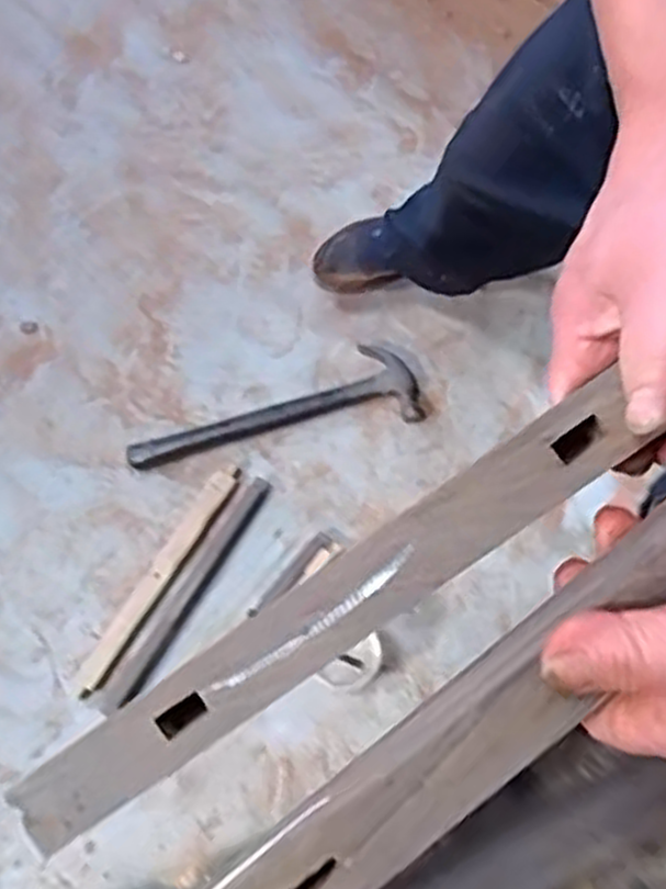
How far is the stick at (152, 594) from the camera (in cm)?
117.3
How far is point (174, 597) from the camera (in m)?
1.14
